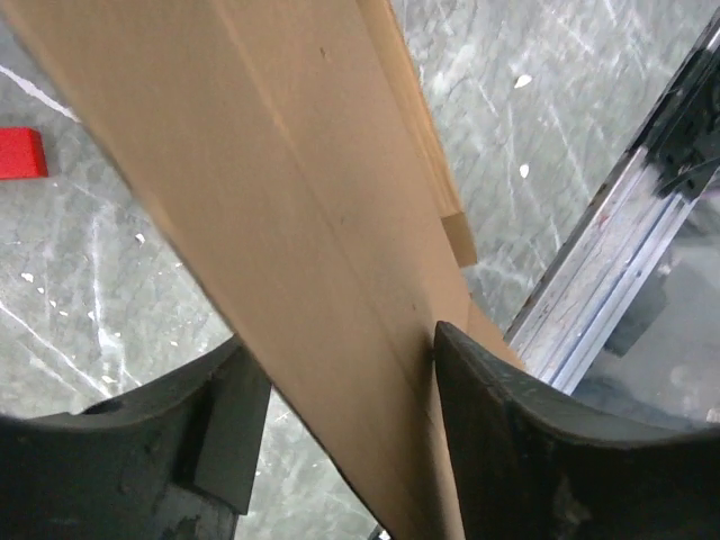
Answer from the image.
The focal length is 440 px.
Q1. teleop check: sideways distance from claw to the red block (cm)? No need to be exact.
A1. 20 centimeters left

Q2. What is the depth gap between the gripper fingertips and the red block, along the approach direction only (cm)? No need to be exact.
A2. about 14 centimeters

